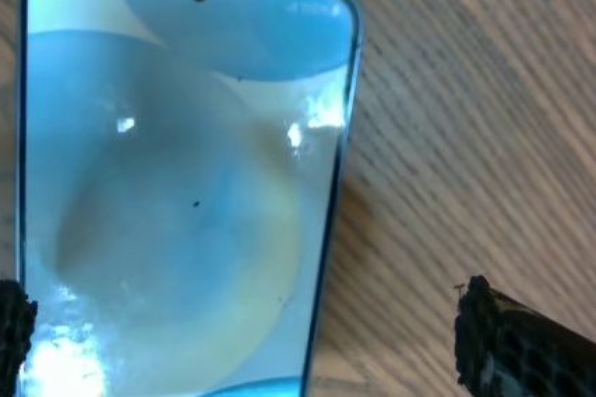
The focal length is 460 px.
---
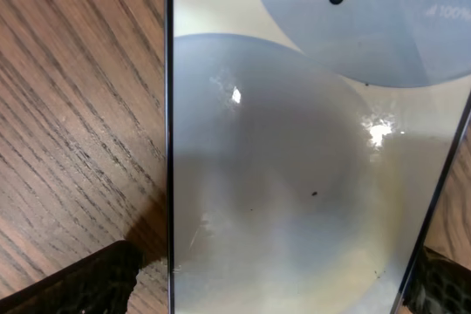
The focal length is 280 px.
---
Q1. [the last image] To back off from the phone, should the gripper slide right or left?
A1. Left.

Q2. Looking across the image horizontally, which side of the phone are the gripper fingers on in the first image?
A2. Right.

